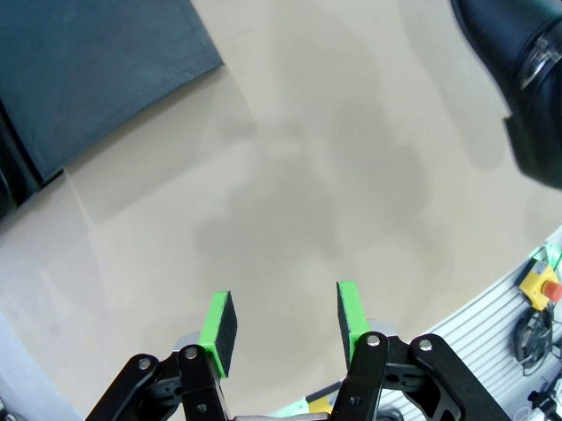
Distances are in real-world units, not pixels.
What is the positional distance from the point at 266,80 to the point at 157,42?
124mm

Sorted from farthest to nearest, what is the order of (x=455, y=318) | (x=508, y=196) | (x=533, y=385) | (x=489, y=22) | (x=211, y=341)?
(x=533, y=385), (x=455, y=318), (x=508, y=196), (x=489, y=22), (x=211, y=341)

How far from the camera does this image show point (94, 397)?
367 mm

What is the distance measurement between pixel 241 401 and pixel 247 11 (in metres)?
0.484

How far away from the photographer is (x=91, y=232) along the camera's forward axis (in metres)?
0.334

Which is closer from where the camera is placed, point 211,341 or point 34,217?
point 211,341

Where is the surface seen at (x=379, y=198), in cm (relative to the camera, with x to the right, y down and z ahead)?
(11.0, -1.4, 35.0)

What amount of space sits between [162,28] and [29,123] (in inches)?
6.36

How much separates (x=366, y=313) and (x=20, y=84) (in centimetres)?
46.3

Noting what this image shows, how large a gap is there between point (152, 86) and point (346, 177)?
218 millimetres

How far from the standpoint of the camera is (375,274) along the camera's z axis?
363 mm

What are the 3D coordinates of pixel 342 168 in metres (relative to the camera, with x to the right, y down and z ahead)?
(0.066, -0.045, 0.342)

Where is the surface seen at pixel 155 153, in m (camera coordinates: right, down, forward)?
(-0.135, -0.061, 0.327)

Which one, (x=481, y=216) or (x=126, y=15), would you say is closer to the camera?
(x=126, y=15)

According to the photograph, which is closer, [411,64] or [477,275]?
[411,64]

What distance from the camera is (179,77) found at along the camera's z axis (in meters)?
0.257

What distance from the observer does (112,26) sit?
0.229 metres

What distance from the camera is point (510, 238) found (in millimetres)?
371

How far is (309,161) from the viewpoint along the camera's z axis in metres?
0.339

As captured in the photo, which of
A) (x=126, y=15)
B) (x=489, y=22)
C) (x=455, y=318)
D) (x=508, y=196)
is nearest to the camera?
(x=489, y=22)

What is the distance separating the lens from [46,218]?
32.6 cm

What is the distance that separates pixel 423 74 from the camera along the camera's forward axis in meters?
0.331

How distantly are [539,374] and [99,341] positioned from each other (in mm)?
1017
